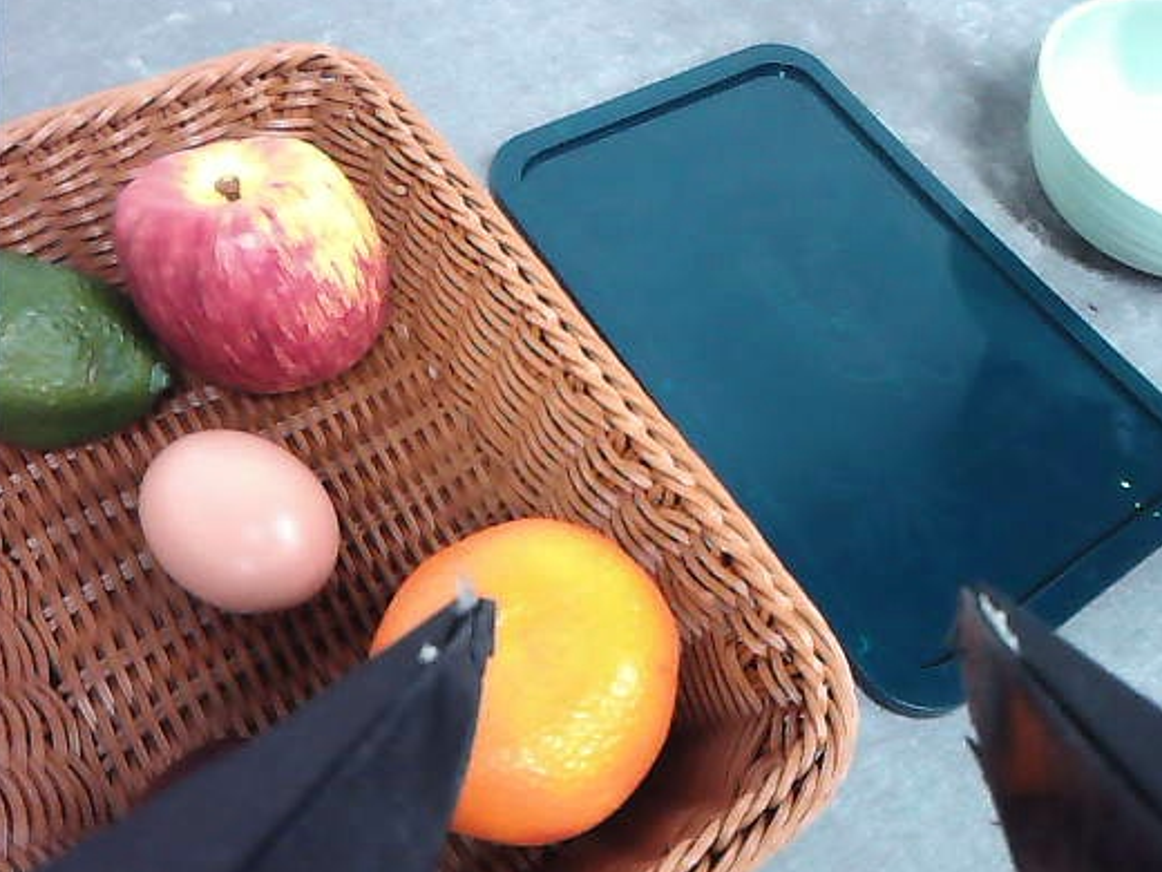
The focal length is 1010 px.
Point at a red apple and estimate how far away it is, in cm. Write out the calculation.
Position in the image: (246, 242)
Opposite edges: (215, 144), (296, 388)
Span in pixels = √((296 − 215)² + (388 − 144)²) = 257 px
Actual span ≈ 7.6 cm
Distance = focal length × actual span / span in pixels = 1010 × 7.6 / 257 = 29.9 cm
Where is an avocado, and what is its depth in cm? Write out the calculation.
Position in the image: (77, 365)
Opposite edges: (81, 273), (81, 441)
Span in pixels = 441 − 273 = 168 px
Actual span ≈ 4.8 cm
Distance = focal length × actual span / span in pixels = 1010 × 4.8 / 168 = 28.9 cm
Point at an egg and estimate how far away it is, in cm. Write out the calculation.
Position in the image: (237, 517)
Opposite edges: (145, 475), (331, 568)
Span in pixels = √((331 − 145)² + (568 − 475)²) = 208 px
Actual span ≈ 5.5 cm
Distance = focal length × actual span / span in pixels = 1010 × 5.5 / 208 = 26.7 cm
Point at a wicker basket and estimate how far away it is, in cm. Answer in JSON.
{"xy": [490, 410], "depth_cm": 32.4}
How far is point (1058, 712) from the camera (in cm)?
9.6
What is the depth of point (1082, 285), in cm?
42.0
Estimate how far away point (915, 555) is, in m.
0.341
